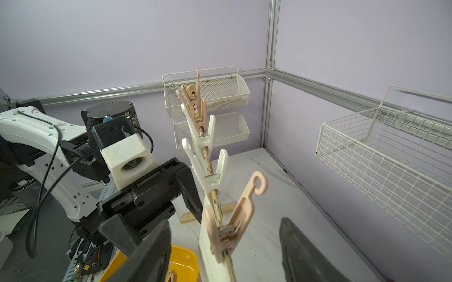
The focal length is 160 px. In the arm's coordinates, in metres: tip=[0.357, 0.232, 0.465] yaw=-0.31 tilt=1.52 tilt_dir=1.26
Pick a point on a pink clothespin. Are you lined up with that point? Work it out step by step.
Pink clothespin: pixel (230, 224)
Spot straight below the gripper: (225, 262)
Gap right in the image: about 0.004 m
Gap up in the image: about 0.015 m
Image right, in the arm's axes = (cos(yaw), sin(yaw)) = (cos(-0.31), sin(-0.31)) = (0.952, -0.305)
Image up, in the arm's axes = (-sin(yaw), cos(yaw)) = (0.305, 0.952)
Move = gap right * image right + gap up * image up = 0.004 * (0.952, -0.305) + 0.015 * (0.305, 0.952) = (0.008, 0.013) m
Goal = tip + move = (0.357, 0.232) + (0.008, 0.013) = (0.365, 0.245) m
Distance to move = sqrt(0.008^2 + 0.013^2) = 0.015 m
Lined up (within 0.02 m)? 0.015 < 0.02, so yes
